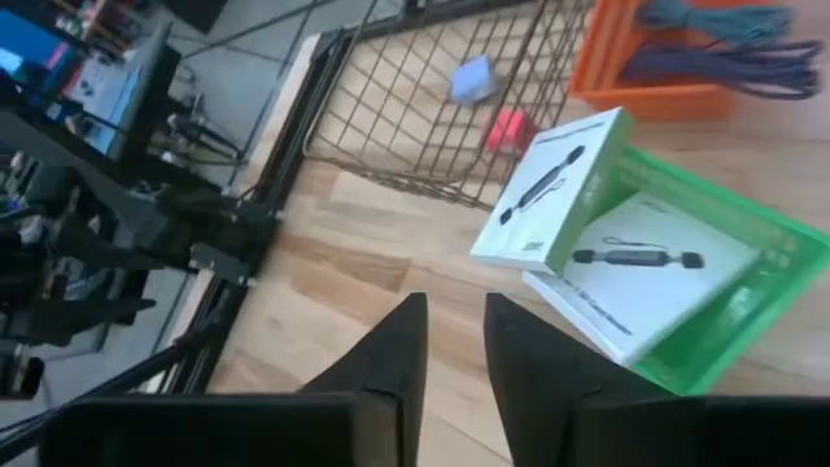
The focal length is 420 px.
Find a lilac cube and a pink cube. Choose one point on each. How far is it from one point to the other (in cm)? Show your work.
Lilac cube: at (470, 78), depth: about 45.0 cm
Pink cube: at (509, 129), depth: about 38.9 cm
Gap in the image plane: about 7.5 cm
Depth gap = 45.0 - 38.9 = 6.1 cm
Distance = sqrt(gap in the image plane^2 + depth gap^2) = sqrt(7.5^2 + 6.1^2) = 9.7 cm
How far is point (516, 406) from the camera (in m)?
0.08
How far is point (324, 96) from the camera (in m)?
0.68
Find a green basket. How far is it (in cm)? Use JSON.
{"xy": [726, 326], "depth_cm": 24.2}
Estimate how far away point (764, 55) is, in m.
0.24
